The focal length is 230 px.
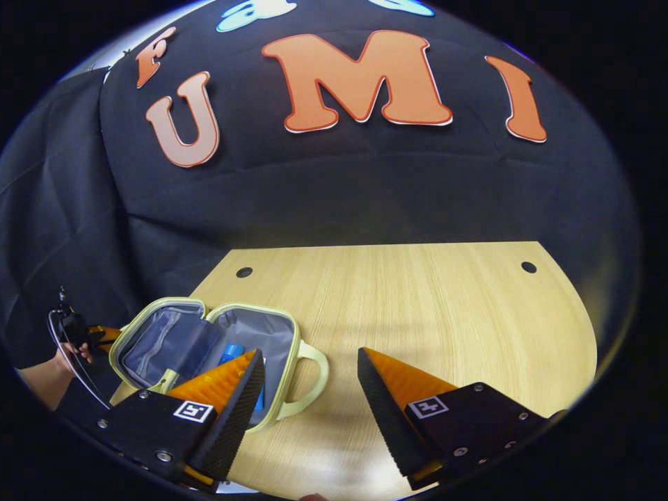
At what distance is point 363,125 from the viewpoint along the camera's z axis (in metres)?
0.398

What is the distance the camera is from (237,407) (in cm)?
7.4

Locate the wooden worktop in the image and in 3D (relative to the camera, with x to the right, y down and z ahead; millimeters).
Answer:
(434, 305), at (223, 133, 438)

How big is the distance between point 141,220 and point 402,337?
38.27 inches

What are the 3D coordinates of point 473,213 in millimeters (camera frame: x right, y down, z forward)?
(380, -115, 509)

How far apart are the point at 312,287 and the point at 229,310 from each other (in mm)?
212

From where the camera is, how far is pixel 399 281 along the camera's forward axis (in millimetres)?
521

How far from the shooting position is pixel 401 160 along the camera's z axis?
0.445 meters

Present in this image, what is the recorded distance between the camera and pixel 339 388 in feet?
1.000

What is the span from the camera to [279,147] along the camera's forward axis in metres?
0.456

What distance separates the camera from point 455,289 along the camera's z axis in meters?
0.468

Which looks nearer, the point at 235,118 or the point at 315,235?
the point at 235,118

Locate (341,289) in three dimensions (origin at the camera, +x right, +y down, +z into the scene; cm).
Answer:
(1.9, 10.4, 52.6)

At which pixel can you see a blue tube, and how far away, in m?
(231,351), 0.344 m

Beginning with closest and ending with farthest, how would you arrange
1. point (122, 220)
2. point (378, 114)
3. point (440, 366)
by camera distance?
point (440, 366) → point (378, 114) → point (122, 220)

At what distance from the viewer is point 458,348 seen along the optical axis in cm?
33.6

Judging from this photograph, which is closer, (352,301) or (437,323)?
(437,323)

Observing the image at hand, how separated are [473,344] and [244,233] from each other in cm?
70.0

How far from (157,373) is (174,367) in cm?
7.8
